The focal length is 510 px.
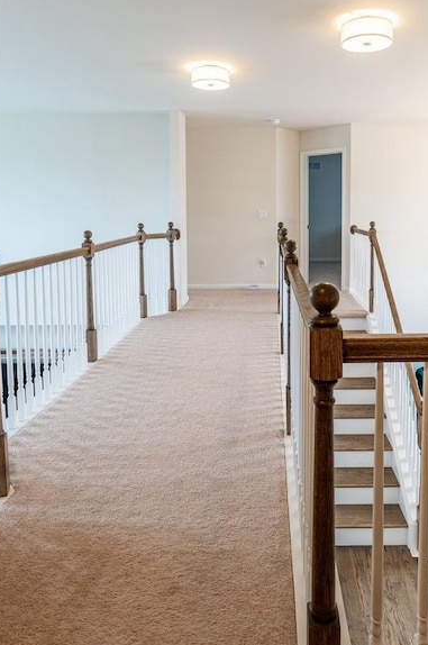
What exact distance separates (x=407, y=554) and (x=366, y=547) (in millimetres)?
299

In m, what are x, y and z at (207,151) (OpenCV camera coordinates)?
(-0.09, -2.59, 7.48)

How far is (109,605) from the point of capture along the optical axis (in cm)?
179

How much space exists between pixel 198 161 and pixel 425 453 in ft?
22.7

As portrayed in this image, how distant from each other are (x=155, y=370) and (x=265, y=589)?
8.08 ft

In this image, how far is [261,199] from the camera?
753 centimetres

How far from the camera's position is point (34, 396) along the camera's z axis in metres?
3.41

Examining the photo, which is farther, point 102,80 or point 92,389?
point 102,80

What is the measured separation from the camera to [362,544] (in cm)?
410

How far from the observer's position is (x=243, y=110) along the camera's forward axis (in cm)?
597

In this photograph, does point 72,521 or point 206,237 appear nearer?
point 72,521

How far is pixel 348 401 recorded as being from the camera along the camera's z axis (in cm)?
490

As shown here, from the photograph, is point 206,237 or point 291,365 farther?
point 206,237

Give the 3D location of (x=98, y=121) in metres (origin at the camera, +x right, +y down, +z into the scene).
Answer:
(-1.53, -2.70, 6.75)

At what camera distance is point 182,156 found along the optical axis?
6440mm

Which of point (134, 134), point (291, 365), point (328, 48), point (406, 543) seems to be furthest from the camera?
point (134, 134)

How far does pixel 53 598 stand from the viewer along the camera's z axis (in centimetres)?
183

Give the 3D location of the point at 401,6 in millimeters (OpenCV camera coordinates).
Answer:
(1088, -1843, 2669)

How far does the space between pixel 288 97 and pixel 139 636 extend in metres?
4.89

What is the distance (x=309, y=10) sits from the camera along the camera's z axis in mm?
2777

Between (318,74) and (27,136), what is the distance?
4.39 meters

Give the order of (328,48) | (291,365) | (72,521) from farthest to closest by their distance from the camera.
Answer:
1. (328,48)
2. (291,365)
3. (72,521)

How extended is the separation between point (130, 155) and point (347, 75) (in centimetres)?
345
